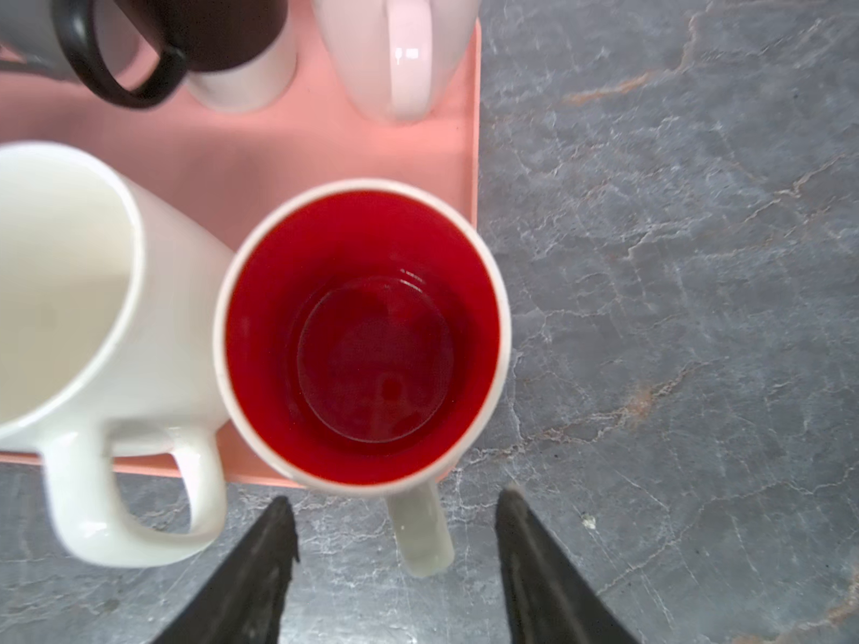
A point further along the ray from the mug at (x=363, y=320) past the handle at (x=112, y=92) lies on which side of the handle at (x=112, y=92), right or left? left
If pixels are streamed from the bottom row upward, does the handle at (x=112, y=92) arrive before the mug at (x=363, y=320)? no
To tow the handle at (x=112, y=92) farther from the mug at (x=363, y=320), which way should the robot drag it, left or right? left
